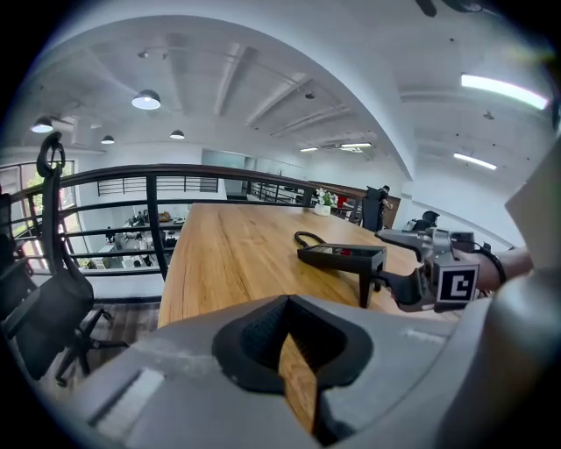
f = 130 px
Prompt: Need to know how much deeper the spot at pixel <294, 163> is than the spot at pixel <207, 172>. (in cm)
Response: 567.8 cm

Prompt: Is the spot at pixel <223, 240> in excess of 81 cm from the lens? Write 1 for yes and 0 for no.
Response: 0

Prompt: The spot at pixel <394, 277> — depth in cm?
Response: 18.2 cm

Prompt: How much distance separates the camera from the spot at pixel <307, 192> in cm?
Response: 126.1 cm

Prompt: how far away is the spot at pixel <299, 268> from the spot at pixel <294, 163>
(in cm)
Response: 699.3 cm

